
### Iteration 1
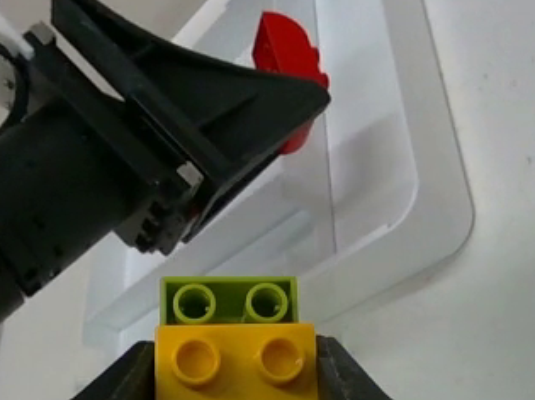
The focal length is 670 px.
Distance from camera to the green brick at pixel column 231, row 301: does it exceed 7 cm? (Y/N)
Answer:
Y
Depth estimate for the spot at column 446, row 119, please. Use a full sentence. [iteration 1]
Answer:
The depth at the spot at column 446, row 119 is 34.0 cm.

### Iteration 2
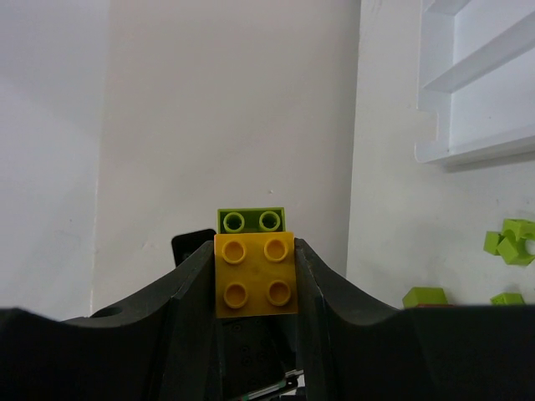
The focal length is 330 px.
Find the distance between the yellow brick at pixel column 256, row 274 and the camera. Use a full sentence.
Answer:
Relative to the camera, the yellow brick at pixel column 256, row 274 sits at a depth of 12.6 cm.
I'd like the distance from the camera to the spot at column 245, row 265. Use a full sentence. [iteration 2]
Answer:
Measured from the camera, the spot at column 245, row 265 is 12.7 cm away.
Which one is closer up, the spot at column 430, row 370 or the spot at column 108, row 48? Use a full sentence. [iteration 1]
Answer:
Between the spot at column 430, row 370 and the spot at column 108, row 48, the one closer to the camera is the spot at column 108, row 48.
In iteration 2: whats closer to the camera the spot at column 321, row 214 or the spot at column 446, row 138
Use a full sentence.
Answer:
Of the spot at column 321, row 214 and the spot at column 446, row 138, the shallower in depth is the spot at column 446, row 138.
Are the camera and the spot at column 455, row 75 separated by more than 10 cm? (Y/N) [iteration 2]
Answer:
Y
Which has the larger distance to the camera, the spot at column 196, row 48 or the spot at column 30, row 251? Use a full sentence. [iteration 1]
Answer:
Of the spot at column 196, row 48 and the spot at column 30, row 251, the more distant from the viewpoint is the spot at column 196, row 48.
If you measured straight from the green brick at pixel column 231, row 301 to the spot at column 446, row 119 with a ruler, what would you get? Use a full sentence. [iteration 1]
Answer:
distance from the green brick at pixel column 231, row 301 to the spot at column 446, row 119 is roughly 22.1 cm
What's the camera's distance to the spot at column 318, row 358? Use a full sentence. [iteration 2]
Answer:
The depth at the spot at column 318, row 358 is 7.4 cm.
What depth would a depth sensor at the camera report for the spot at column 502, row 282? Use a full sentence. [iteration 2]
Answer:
The spot at column 502, row 282 lies at roughly 25.8 cm from the camera.
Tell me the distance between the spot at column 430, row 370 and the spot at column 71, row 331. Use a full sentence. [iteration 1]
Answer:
The estimated distance from the spot at column 71, row 331 to the spot at column 430, row 370 is 45.2 cm.
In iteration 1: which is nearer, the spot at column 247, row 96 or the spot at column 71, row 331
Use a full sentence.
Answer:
When the spot at column 247, row 96 and the spot at column 71, row 331 are compared by distance to the camera, the closer is the spot at column 247, row 96.
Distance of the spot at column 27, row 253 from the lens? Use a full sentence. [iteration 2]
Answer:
The estimated depth of the spot at column 27, row 253 from the camera is 75.0 cm.
